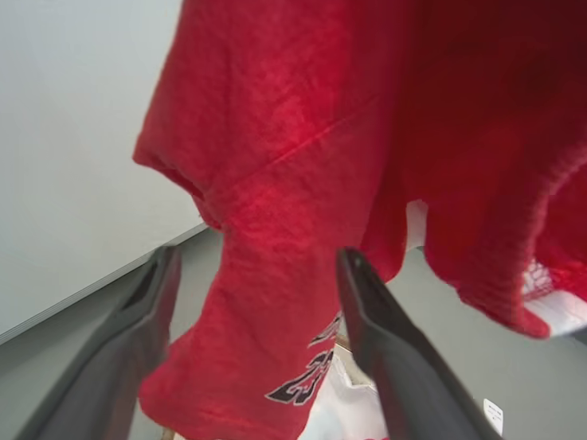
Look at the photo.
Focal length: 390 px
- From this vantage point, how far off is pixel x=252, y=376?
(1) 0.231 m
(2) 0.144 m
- 2
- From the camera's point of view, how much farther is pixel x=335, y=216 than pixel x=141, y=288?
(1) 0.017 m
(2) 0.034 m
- 2
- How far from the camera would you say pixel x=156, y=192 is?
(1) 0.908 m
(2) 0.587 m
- 2
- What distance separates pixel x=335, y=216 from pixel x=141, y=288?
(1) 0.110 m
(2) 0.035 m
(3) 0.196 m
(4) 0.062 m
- 4
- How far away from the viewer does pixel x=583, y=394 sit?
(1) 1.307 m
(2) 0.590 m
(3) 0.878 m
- 2
